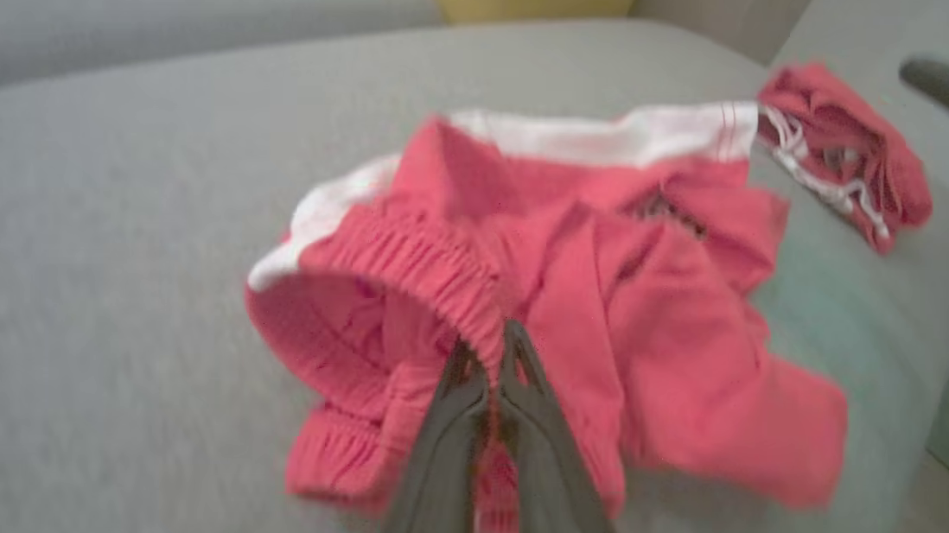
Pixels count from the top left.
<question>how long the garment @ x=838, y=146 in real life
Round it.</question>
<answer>0.16m.</answer>
